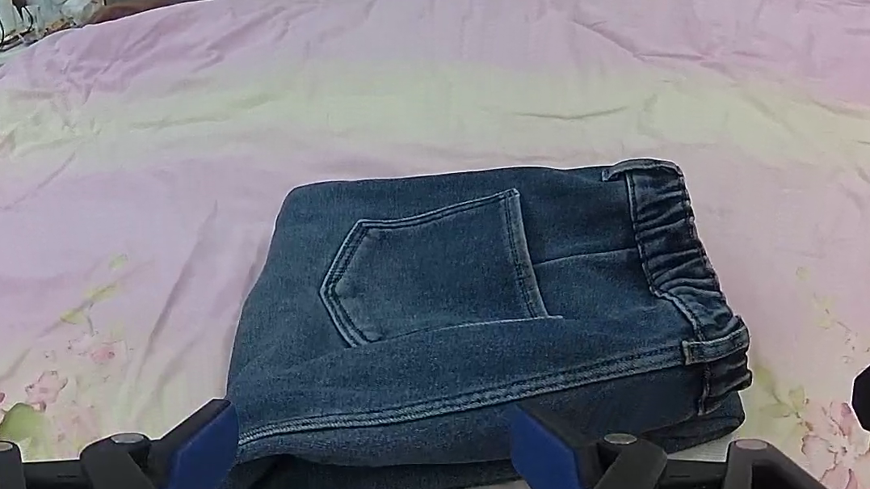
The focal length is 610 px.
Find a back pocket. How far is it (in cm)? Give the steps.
Location: (457, 264)
Edge pixels: (320, 296), (528, 253)
Span in pixels = sqrt((528 - 320)^2 + (296 - 253)^2) = 212 px
Real span ≈ 13.9 cm
Depth = focal length * real span / span in pixels = 610 * 13.9 / 212 = 40.0 cm
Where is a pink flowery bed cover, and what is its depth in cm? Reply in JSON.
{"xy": [44, 283], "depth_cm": 46.6}
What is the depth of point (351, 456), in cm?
29.8
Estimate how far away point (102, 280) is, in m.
0.469
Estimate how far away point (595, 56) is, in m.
0.777
